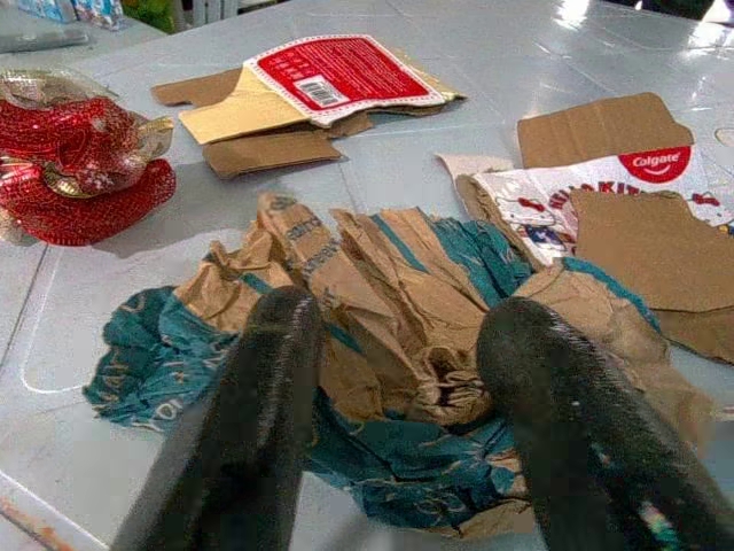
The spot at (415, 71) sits 27.8cm from the camera.
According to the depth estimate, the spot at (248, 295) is 11.7cm from the camera.
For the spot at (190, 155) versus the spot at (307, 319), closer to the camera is the spot at (307, 319).
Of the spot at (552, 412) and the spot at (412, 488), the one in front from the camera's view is the spot at (552, 412).
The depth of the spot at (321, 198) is 19.3cm.
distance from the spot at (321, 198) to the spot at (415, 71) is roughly 13.2cm
